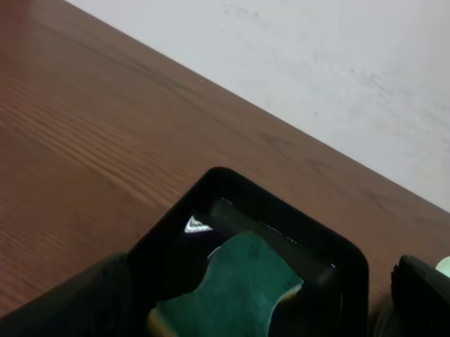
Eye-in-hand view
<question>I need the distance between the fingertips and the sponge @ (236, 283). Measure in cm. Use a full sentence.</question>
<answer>The separation between the fingertips and the sponge @ (236, 283) measures 17.1 cm.</answer>
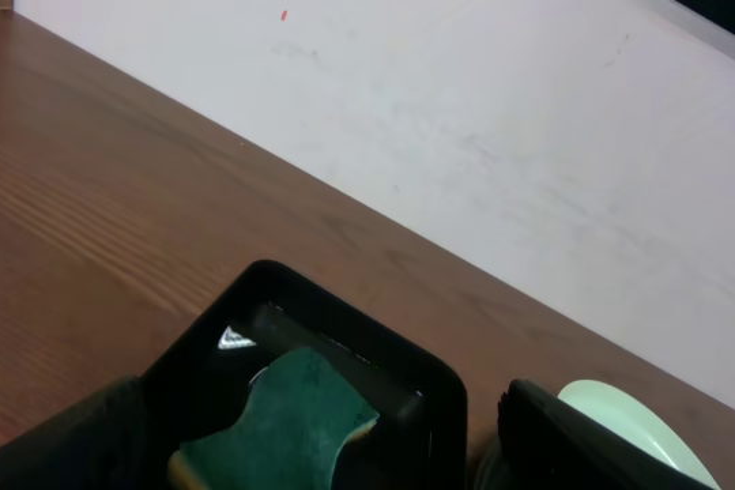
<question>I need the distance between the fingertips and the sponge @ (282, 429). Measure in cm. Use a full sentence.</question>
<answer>The separation between the fingertips and the sponge @ (282, 429) measures 16.6 cm.</answer>
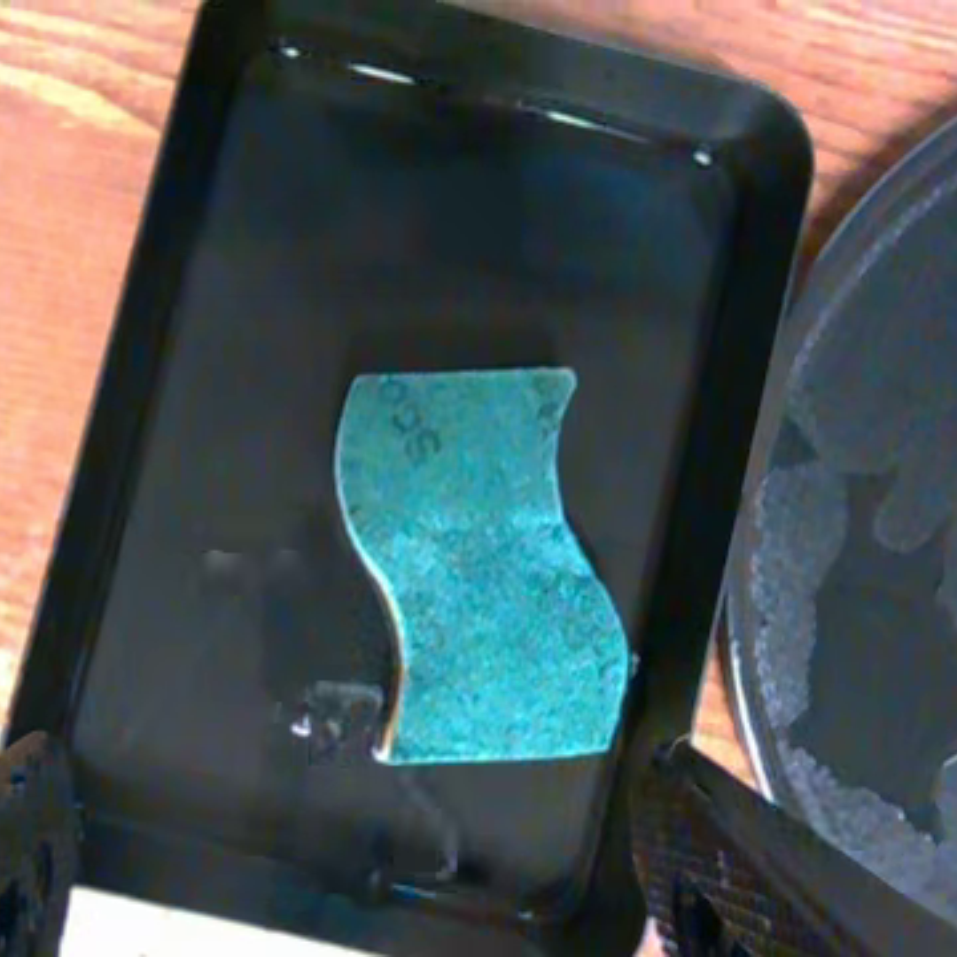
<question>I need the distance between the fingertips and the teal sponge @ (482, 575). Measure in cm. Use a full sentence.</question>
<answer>The separation between the fingertips and the teal sponge @ (482, 575) measures 17.6 cm.</answer>
